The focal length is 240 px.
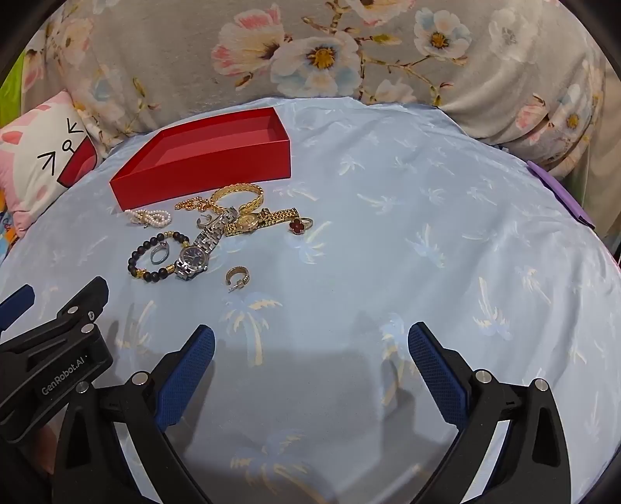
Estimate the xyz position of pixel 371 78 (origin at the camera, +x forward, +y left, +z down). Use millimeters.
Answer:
(469, -151, -463)

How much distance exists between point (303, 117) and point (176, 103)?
1.166 feet

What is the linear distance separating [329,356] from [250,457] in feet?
0.24

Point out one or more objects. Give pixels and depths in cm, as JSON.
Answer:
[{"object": "silver watch", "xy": [196, 261], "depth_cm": 17.4}]

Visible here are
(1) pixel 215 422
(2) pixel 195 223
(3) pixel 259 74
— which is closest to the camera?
(1) pixel 215 422

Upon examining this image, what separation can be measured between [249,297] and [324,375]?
0.240 ft

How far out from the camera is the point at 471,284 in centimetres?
16.4

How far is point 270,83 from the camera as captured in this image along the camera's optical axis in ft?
1.54

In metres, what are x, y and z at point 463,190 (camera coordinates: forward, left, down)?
(0.284, -0.216, -0.101)

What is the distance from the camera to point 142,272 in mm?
168

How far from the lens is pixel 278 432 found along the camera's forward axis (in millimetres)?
100

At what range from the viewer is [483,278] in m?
0.17

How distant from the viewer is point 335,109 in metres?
0.47

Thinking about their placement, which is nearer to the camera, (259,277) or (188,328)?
(188,328)

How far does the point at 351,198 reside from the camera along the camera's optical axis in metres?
0.25

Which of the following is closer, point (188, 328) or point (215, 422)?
point (215, 422)

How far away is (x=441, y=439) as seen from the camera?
0.09 m

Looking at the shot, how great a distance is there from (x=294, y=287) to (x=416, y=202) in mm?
175
